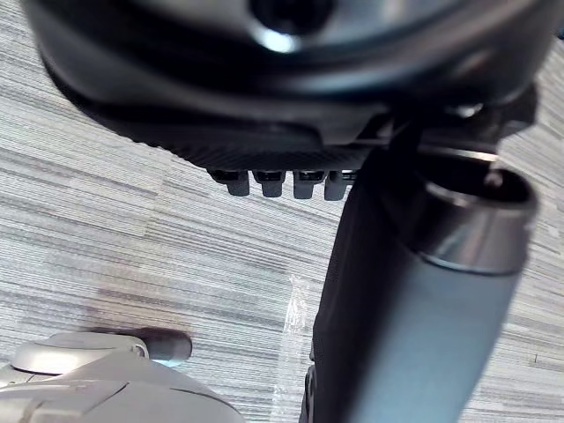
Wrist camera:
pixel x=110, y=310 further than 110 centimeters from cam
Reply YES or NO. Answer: NO
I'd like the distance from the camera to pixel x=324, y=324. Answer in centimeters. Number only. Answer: 6.0
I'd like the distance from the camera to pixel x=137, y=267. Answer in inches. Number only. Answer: 19.8
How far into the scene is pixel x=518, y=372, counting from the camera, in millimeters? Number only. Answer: 831
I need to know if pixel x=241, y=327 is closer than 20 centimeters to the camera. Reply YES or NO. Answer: NO
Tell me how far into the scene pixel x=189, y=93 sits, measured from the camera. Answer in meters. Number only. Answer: 0.046
